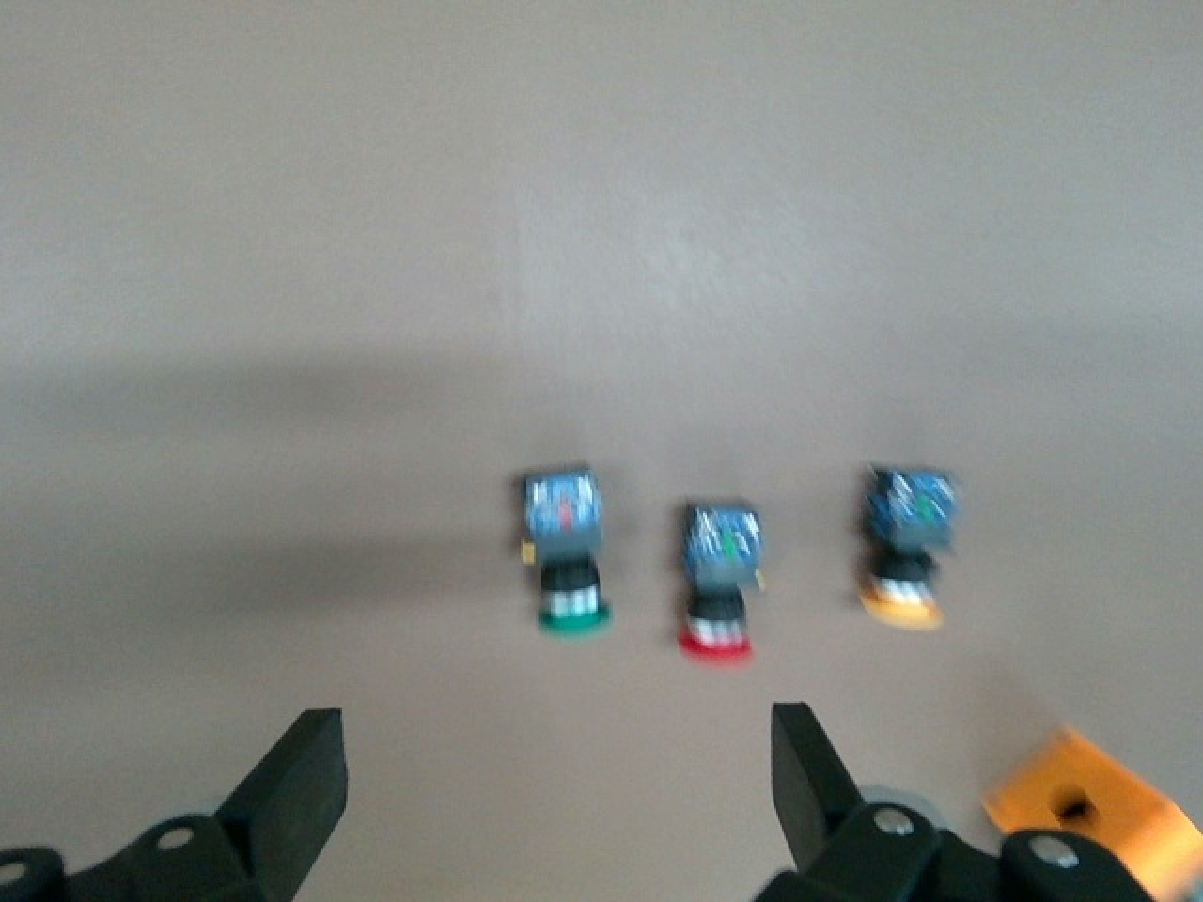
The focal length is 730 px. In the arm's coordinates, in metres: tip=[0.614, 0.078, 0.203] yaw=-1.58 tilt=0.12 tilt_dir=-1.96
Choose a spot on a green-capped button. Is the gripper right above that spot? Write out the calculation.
Green-capped button: pixel (568, 549)
Spot straight below the gripper: (535, 524)
Gap right in the picture: about 0.015 m
Gap up in the picture: about -0.013 m
Picture right, in the arm's axes = (cos(yaw), sin(yaw)) = (cos(-1.58), sin(-1.58)) = (-0.009, -1.000)
Picture up, in the arm's axes = (-sin(yaw), cos(yaw)) = (1.000, -0.009)
Move = gap right * picture right + gap up * picture up = 0.015 * (-0.009, -1.000) + (-0.013) * (1.000, -0.009) = (-0.013, -0.015) m
Target = tip + move = (0.614, 0.078) + (-0.013, -0.015) = (0.601, 0.063) m
Length of the move = sqrt((-0.013)^2 + (-0.015)^2) = 0.01985 m
Lined up (within 0.02 m)? 0.01985 < 0.02, so yes
